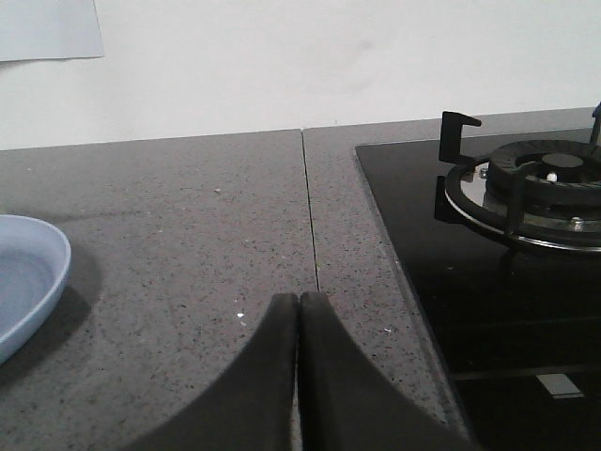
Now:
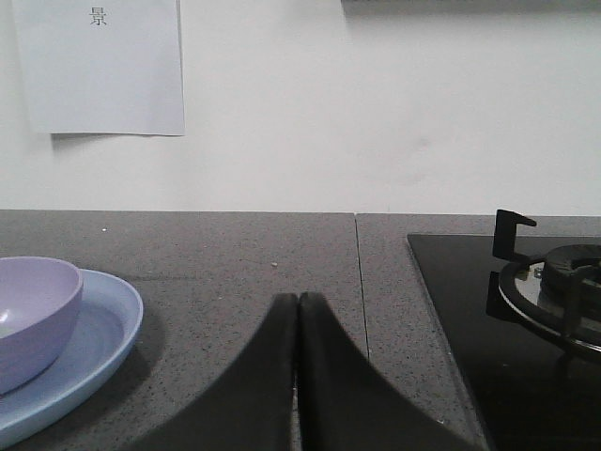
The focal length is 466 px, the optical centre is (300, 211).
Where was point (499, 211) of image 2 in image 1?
[444, 114]
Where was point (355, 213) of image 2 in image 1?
[302, 129]
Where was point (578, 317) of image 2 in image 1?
[522, 213]
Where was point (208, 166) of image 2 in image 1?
[137, 90]
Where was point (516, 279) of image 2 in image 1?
[462, 182]
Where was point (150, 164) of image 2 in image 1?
[71, 92]
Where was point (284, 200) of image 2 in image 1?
[225, 121]
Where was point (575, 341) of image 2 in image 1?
[518, 238]
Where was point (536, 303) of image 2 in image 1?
[481, 203]
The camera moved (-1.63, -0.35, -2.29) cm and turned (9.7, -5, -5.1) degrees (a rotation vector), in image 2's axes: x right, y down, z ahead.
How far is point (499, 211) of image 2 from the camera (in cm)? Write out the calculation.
Same point in image 1: (444, 114)
Lens distortion: small
Corrected for the turn = (444, 114) rotated by (-9.7, 5, 5.1) degrees = (492, 208)
Shift in x = 492 - 499 = -7 px, too small to triangulate
Depth ≈ 46.2 cm
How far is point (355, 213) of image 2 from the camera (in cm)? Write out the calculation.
Same point in image 1: (302, 129)
Lens distortion: small
Corrected for the turn = (302, 129) rotated by (-9.7, 5, 5.1) degrees = (346, 211)
Shift in x = 346 - 355 = -9 px, too small to triangulate
Depth ≈ 67.1 cm
